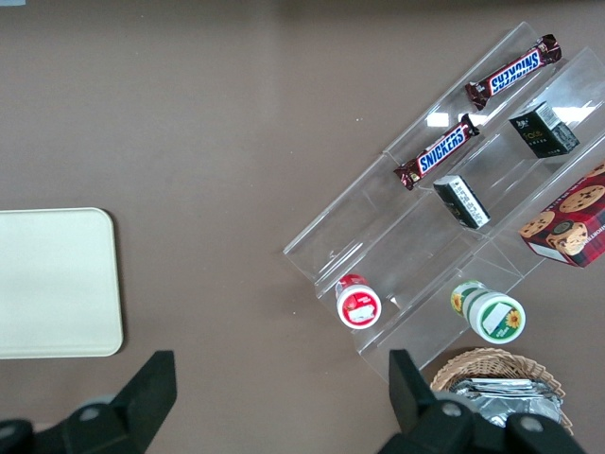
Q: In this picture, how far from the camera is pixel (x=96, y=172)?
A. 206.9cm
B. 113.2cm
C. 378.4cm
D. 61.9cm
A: D. 61.9cm
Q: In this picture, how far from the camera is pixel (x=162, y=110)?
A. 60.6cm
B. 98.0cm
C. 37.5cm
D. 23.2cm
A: A. 60.6cm
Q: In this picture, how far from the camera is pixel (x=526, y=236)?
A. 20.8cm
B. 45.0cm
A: B. 45.0cm
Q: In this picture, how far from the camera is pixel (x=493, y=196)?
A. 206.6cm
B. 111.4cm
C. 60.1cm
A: C. 60.1cm
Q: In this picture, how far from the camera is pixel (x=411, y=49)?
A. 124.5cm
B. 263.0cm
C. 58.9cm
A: C. 58.9cm
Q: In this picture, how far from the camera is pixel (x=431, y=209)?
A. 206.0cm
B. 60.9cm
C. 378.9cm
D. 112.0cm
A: B. 60.9cm
